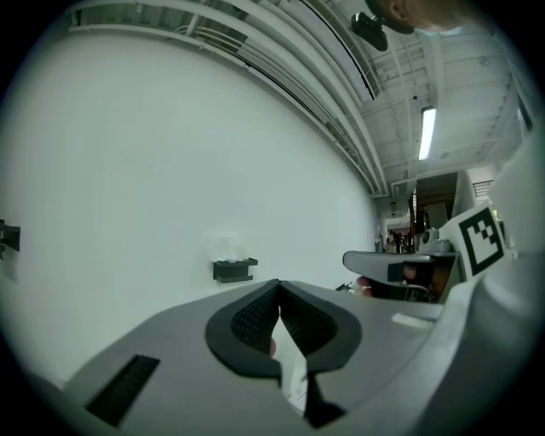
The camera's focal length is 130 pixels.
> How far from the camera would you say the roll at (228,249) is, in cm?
The camera is 47.3 cm from the roll at (228,249).
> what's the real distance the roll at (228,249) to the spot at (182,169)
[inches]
Looks like 15.3 in.
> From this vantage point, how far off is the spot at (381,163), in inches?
That's 86.2 in.
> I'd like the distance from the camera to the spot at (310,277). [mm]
Around 938 mm.
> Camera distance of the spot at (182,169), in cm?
Somewhere near 46.3 cm.
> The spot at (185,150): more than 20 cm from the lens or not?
yes
